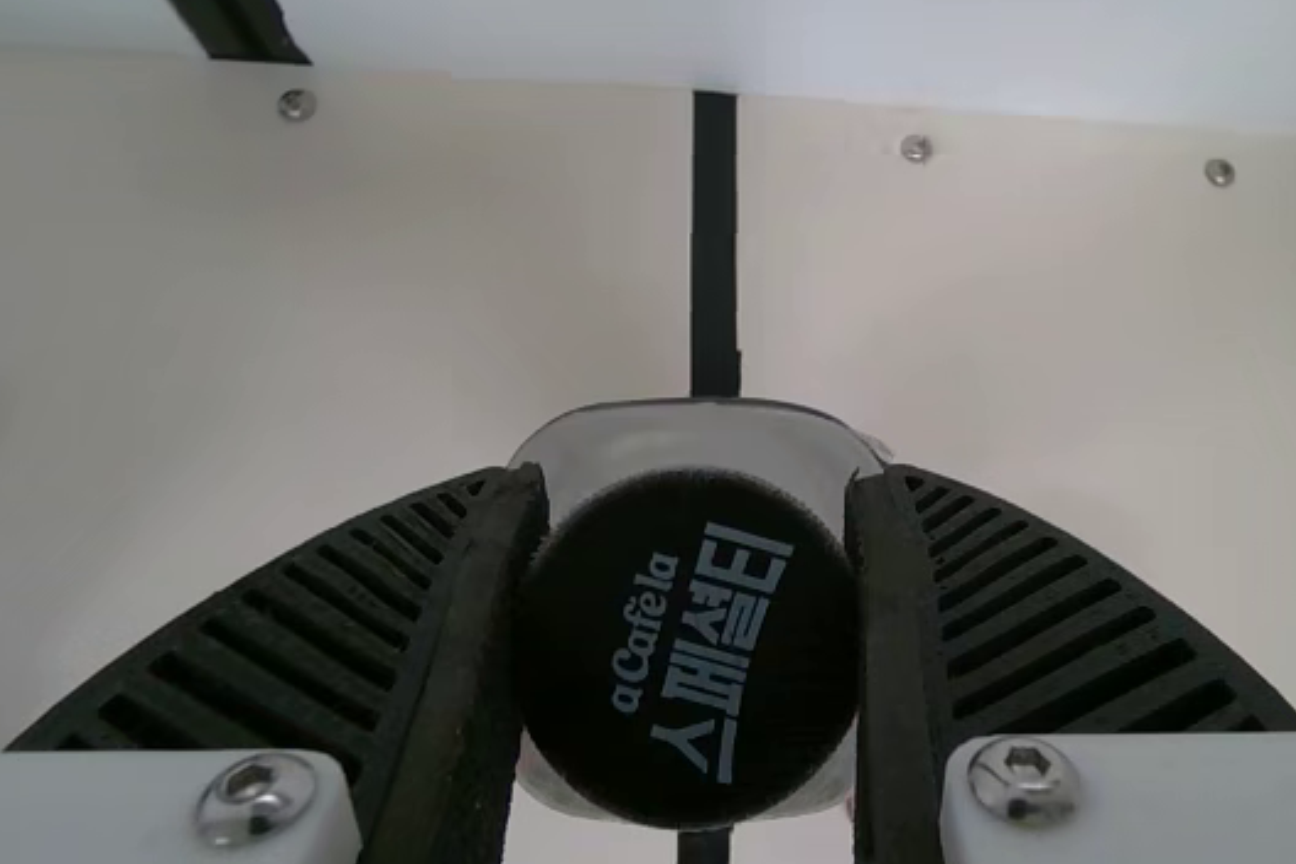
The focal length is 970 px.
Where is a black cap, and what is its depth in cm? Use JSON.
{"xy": [686, 627], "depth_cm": 9.7}
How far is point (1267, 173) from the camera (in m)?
0.44
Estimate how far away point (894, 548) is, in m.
0.10
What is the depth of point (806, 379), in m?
0.39
